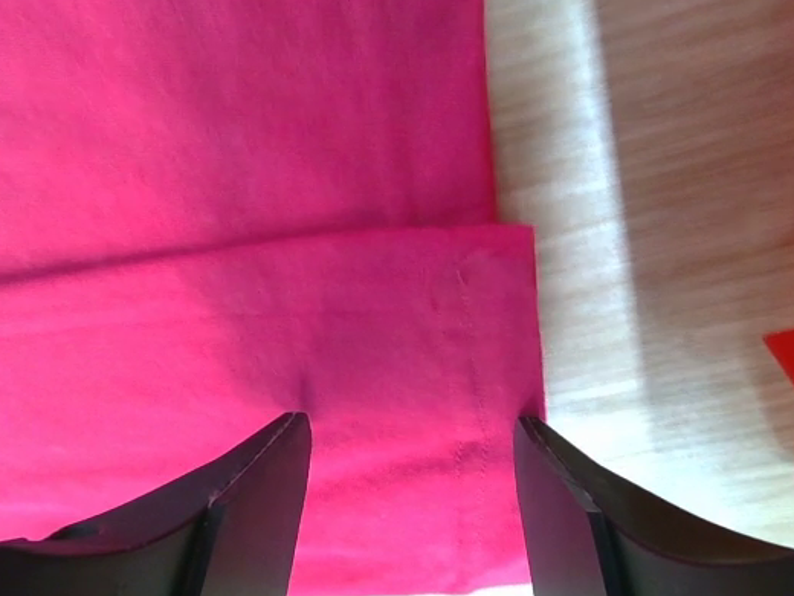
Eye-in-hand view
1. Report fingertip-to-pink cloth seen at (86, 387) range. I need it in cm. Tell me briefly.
roughly 8.5cm
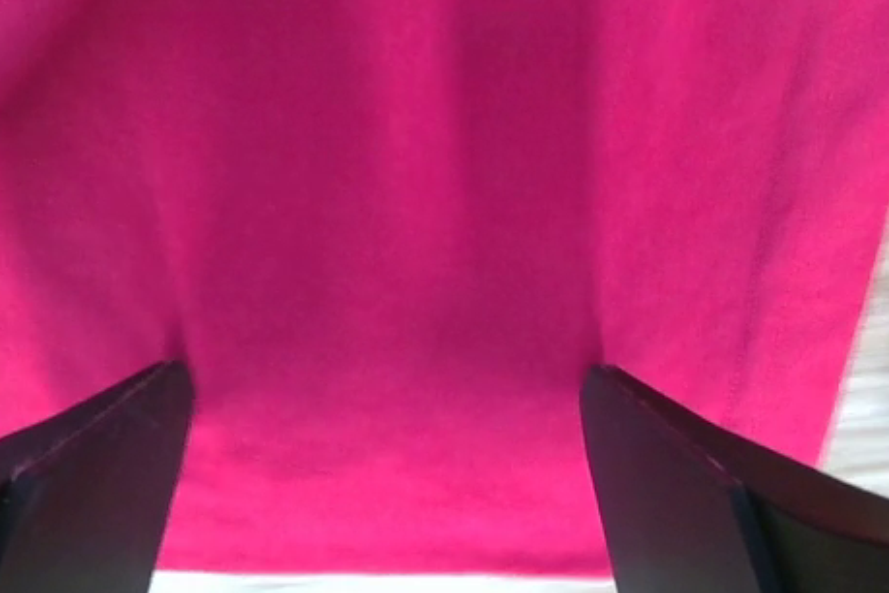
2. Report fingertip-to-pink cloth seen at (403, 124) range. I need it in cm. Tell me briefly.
roughly 5.1cm
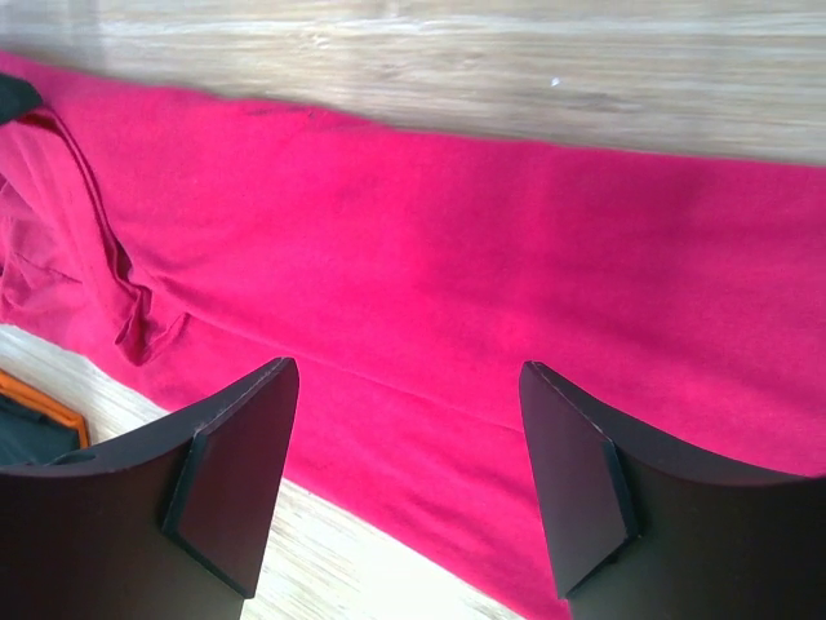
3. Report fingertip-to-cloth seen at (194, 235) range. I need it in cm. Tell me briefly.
roughly 17.0cm
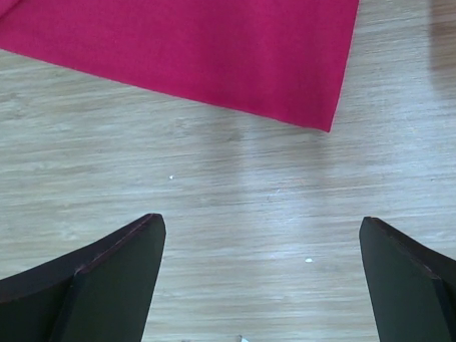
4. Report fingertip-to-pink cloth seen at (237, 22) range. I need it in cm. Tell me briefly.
roughly 12.4cm
